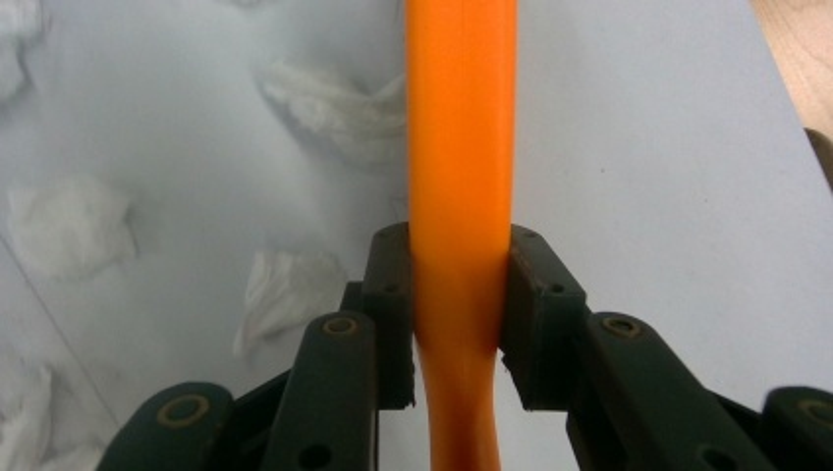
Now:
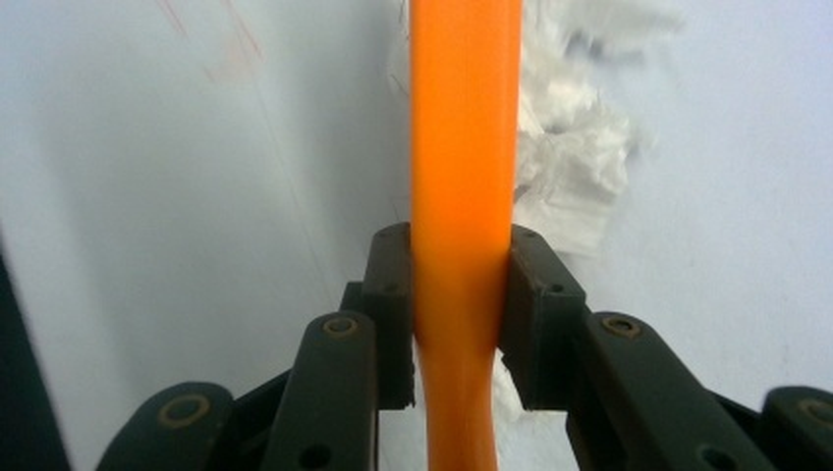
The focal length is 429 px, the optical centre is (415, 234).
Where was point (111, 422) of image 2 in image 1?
out of view
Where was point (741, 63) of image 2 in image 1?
hidden
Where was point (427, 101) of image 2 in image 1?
moved
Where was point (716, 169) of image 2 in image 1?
hidden
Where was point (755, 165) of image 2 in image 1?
hidden
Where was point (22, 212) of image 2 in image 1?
out of view
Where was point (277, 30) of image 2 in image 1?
out of view
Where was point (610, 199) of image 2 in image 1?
hidden
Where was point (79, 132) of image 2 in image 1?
out of view
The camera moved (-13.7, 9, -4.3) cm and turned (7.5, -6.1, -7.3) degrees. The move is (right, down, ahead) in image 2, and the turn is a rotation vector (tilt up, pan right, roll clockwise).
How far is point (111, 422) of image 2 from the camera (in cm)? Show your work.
Same point in image 1: out of view, so can't triangulate
Depth by eye ≈ 15.7 cm
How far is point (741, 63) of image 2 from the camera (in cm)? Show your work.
Same point in image 1: hidden, so can't triangulate
Depth by eye ≈ 20.1 cm
